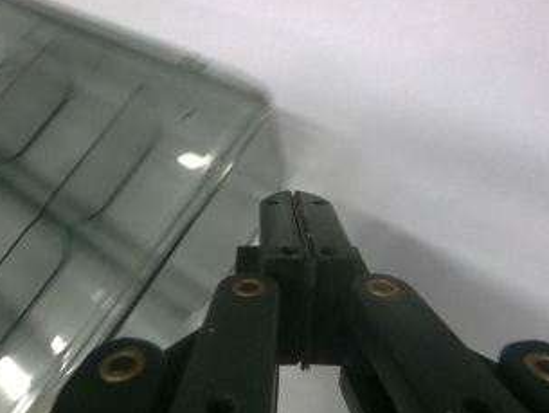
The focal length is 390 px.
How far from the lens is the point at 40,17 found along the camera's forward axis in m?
0.21

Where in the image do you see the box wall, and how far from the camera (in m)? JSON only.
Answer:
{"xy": [8, 186], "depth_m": 0.165}

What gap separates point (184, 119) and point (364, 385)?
0.422 ft

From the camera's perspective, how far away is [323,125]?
153 mm

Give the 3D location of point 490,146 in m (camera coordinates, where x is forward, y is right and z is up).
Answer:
(0.138, 0.074, 0.020)

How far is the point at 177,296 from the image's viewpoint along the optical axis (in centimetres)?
12.3

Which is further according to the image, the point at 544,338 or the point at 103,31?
the point at 103,31

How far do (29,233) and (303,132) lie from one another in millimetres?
118

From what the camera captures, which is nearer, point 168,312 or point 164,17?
point 168,312

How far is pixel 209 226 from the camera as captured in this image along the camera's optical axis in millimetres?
135

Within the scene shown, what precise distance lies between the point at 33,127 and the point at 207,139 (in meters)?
0.09

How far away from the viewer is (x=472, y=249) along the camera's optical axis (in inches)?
4.94

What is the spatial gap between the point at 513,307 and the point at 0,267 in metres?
0.18

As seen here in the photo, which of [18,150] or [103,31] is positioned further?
[103,31]

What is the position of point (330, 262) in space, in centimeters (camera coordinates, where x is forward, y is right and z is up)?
(7.6, 1.1, -1.1)

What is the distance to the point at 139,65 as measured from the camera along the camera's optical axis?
0.18 metres

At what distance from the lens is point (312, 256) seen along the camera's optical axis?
7.8 centimetres

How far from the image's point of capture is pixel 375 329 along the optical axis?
6.2 centimetres
